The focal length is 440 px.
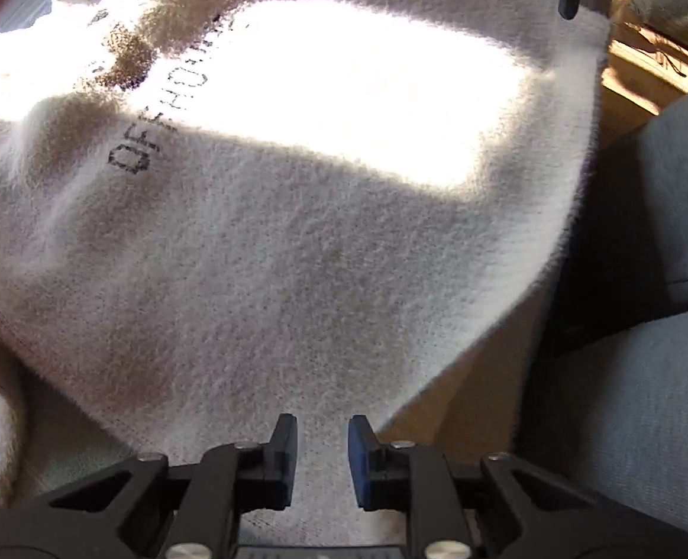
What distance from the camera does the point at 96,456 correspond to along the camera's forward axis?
0.700ft

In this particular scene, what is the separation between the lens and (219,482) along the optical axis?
8.1cm

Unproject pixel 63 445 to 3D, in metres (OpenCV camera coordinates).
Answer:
(-0.171, 0.098, 0.215)

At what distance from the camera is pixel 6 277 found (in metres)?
0.217

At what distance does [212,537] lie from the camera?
2.41 inches

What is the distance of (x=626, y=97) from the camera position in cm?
94.6

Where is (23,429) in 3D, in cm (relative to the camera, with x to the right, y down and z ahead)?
(-20.1, 9.0, 21.1)

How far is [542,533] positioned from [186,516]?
0.063 m

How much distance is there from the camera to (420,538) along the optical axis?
0.205ft

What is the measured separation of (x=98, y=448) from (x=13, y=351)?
0.081 metres

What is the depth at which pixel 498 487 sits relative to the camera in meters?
0.079

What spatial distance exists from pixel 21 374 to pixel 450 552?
273mm

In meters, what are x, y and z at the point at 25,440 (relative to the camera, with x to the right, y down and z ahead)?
(-0.202, 0.098, 0.212)

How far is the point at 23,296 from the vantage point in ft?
0.712

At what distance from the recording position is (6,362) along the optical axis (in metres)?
0.209
